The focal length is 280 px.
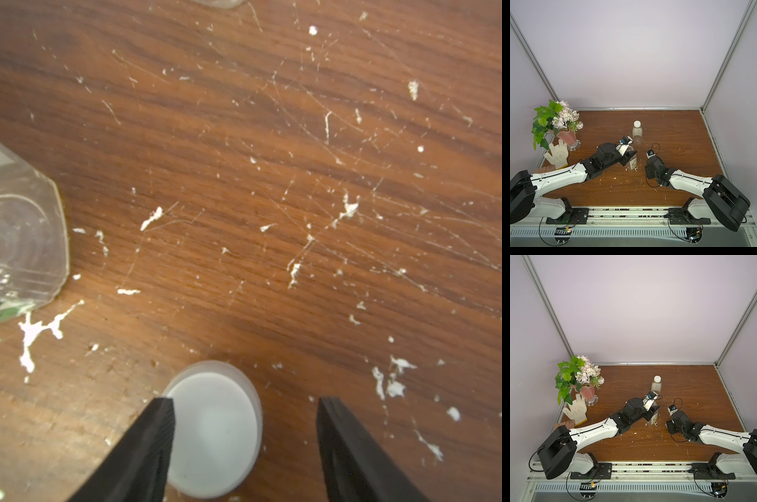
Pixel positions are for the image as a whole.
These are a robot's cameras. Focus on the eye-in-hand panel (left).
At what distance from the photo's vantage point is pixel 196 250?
0.128 metres

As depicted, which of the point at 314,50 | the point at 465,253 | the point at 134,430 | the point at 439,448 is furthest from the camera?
the point at 314,50

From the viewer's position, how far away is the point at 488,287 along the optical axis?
134 millimetres

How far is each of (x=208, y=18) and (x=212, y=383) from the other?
176mm

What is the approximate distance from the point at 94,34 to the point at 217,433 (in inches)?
7.61

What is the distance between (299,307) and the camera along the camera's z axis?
0.412ft

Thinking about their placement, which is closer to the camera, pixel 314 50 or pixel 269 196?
pixel 269 196

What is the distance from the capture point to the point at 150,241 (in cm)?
12.7

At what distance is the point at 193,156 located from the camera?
5.45 inches

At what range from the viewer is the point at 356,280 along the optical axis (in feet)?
0.427

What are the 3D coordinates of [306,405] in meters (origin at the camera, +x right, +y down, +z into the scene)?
(0.023, 0.059, 0.116)

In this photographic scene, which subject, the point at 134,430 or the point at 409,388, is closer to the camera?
the point at 134,430

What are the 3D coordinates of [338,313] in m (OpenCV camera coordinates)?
(0.038, 0.026, 0.126)

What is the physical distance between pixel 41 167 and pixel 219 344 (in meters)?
0.118

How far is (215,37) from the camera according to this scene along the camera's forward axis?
0.155m

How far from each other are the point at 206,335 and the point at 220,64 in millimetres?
132

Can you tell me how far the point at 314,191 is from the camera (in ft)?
0.455

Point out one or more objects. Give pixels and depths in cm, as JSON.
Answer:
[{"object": "loose cap", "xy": [213, 428], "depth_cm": 9.3}]
